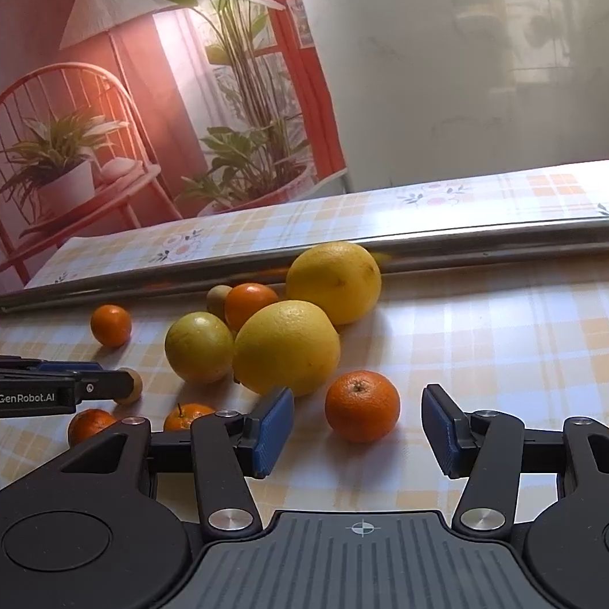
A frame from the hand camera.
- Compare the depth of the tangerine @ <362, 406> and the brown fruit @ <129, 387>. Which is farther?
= brown fruit
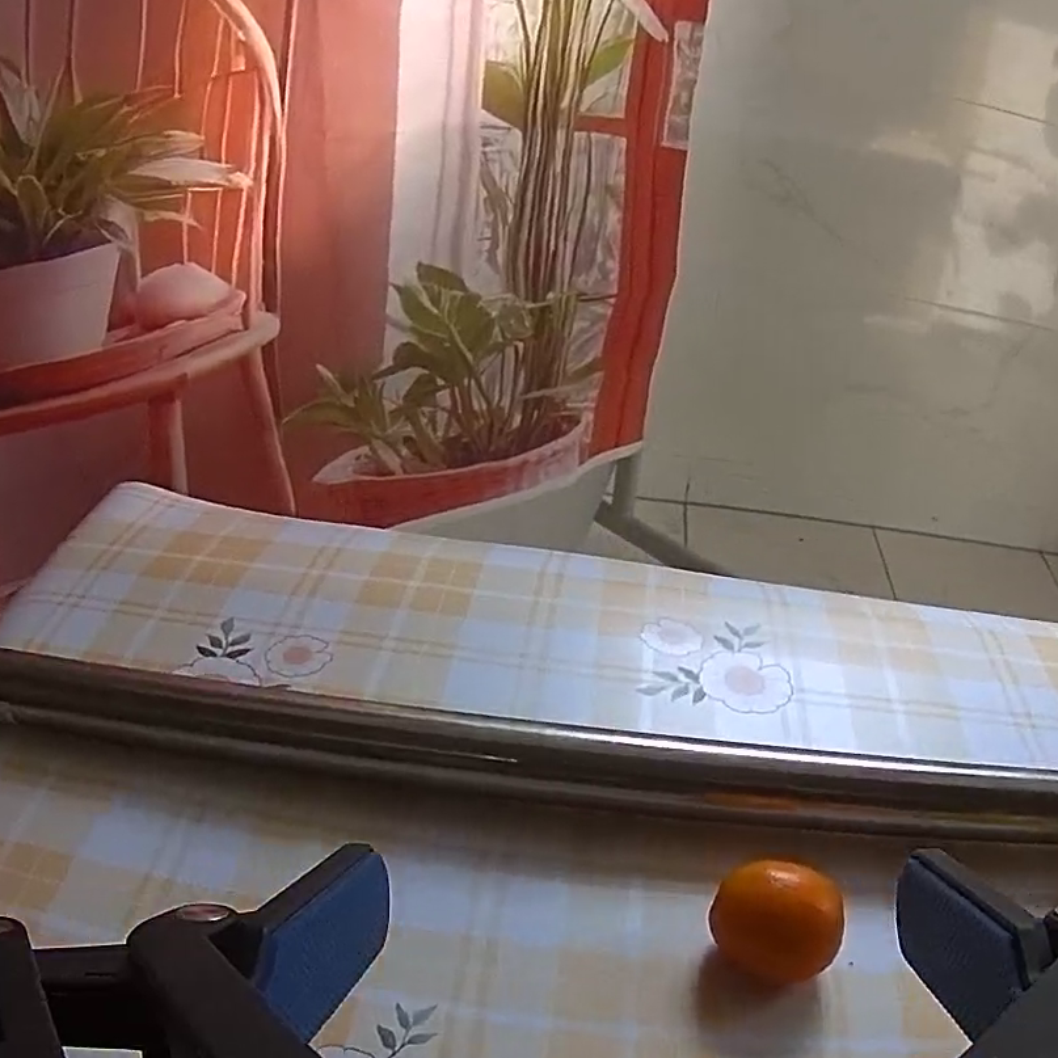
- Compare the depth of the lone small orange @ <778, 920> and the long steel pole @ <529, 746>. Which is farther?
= long steel pole
